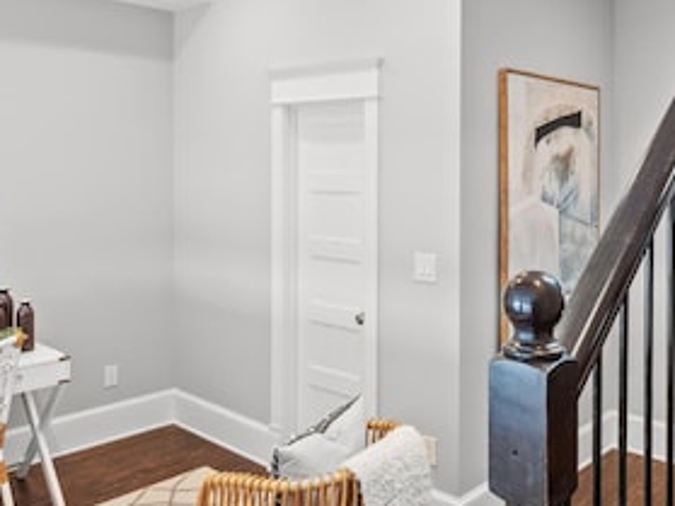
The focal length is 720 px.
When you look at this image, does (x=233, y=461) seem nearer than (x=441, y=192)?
No

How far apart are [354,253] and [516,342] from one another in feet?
9.23

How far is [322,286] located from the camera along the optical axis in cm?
392

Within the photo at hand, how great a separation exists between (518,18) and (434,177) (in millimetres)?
942

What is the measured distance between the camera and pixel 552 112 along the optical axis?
358cm

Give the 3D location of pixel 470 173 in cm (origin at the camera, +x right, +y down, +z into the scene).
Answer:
(60, -36, 314)

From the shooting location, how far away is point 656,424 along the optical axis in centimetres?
421

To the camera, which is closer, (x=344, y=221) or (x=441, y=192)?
(x=441, y=192)

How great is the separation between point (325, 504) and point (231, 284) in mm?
2433

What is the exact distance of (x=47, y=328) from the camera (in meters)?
4.35

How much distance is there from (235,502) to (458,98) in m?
1.79

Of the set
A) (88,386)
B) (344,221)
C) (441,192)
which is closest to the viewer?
(441,192)

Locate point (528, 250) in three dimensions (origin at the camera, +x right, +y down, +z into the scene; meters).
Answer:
(0.95, -0.02, 3.50)

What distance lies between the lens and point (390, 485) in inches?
85.1

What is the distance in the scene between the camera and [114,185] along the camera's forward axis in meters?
4.53

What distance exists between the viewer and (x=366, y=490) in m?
2.12

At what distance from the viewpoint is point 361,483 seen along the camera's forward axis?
2.12m

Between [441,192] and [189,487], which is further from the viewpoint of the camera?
[189,487]

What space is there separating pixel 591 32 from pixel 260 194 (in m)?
2.13

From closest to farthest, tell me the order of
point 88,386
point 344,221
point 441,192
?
point 441,192 < point 344,221 < point 88,386

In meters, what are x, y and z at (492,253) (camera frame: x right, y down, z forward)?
(0.72, -0.01, 3.29)

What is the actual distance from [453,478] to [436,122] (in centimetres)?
156

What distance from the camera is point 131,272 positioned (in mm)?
4657
